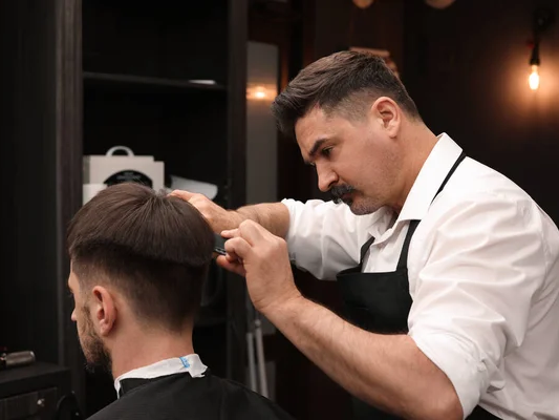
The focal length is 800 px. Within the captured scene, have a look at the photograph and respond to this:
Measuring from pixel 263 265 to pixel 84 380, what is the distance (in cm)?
118

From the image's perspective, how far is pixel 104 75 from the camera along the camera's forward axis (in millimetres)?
2582

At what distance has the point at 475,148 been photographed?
15.4 ft

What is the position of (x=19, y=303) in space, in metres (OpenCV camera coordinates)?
(-0.88, 0.32, 2.68)

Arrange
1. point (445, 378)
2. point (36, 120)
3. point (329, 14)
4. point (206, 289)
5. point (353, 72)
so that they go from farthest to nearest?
point (329, 14)
point (206, 289)
point (36, 120)
point (353, 72)
point (445, 378)

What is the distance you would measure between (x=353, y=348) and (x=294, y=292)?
0.18 meters

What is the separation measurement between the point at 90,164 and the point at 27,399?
773mm

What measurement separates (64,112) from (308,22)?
207cm

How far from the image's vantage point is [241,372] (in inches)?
117

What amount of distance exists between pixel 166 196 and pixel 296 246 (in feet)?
2.45

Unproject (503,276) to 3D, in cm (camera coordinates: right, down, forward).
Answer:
(43, 13, 155)

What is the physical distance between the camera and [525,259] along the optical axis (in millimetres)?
1595

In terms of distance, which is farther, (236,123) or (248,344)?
(248,344)

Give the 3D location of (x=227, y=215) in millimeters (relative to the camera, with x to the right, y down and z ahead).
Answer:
(-136, 15, 2065)

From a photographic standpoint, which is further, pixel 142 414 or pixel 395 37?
pixel 395 37

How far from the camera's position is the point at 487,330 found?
150 cm

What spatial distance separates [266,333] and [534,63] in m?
2.10

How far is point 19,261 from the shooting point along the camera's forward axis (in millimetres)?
2655

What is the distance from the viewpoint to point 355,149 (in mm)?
1835

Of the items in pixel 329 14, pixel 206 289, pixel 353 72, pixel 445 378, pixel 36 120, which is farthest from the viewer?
pixel 329 14

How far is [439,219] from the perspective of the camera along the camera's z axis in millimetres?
1682

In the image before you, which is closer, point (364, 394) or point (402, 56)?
point (364, 394)

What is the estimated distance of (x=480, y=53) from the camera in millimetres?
4682
